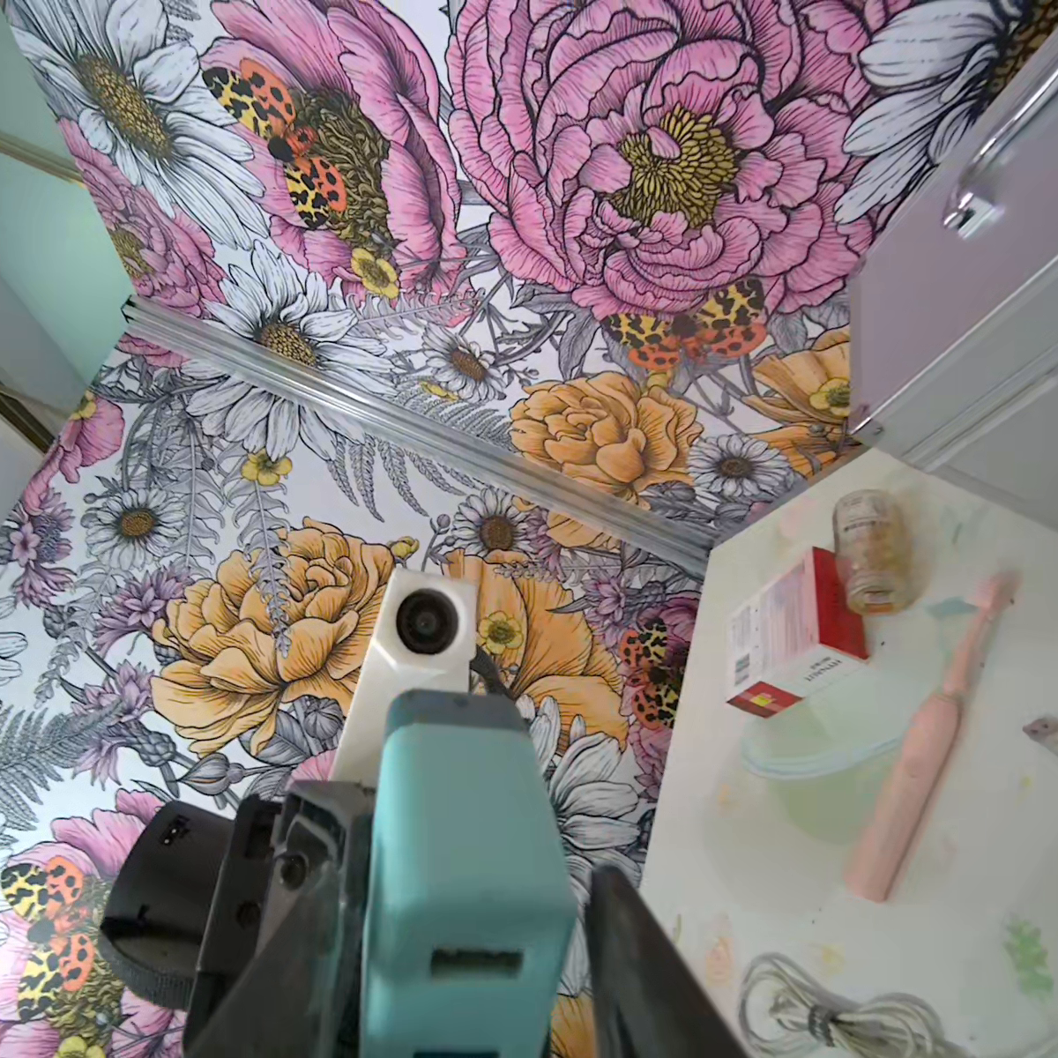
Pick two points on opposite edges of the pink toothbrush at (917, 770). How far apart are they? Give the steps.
True span ≈ 22.6 cm
Edge pixels: (860, 896), (1006, 575)
Span in the image = sqrt((1006 - 860)^2 + (896 - 575)^2) = 353 px
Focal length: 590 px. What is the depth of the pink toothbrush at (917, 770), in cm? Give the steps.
Distance = focal length * true span / span in the image = 590 * 22.6 / 353 = 37.8 cm
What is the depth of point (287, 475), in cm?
89.0
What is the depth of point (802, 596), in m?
0.528
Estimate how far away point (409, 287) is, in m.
0.689
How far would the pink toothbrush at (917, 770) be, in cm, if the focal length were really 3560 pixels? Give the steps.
Distance = focal length * true span / span in the image = 3560 * 22.6 / 353 = 227.9 cm
